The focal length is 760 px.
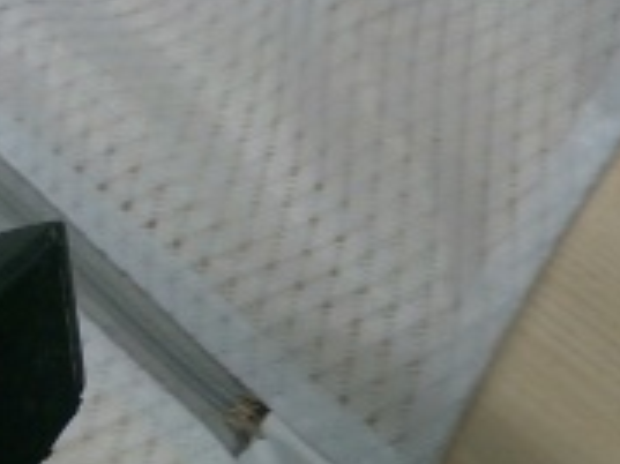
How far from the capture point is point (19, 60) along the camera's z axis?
174 mm

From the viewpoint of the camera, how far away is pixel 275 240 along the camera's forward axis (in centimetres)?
16.0

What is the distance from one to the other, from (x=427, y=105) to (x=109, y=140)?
0.230 feet

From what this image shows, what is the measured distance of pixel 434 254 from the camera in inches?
6.16

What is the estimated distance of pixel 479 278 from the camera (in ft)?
0.508

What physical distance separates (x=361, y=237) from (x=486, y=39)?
0.170 ft

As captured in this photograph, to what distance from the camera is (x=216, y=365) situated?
0.156 m

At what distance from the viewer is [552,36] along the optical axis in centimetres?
16.1

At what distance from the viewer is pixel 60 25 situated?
17.5 centimetres

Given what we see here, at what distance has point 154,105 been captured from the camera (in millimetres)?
170

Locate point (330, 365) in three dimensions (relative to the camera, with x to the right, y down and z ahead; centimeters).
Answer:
(0.5, 2.7, 15.3)

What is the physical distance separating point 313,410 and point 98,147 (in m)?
0.073

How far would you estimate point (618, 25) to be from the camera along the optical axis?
160mm

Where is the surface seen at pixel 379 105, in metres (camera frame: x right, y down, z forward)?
(0.015, -0.028, 0.164)

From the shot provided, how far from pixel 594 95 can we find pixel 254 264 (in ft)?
0.269

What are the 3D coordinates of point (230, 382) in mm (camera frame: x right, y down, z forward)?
(-16, 30, 154)

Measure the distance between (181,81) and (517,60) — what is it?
0.075 metres

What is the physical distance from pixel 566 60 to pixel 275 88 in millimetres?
65
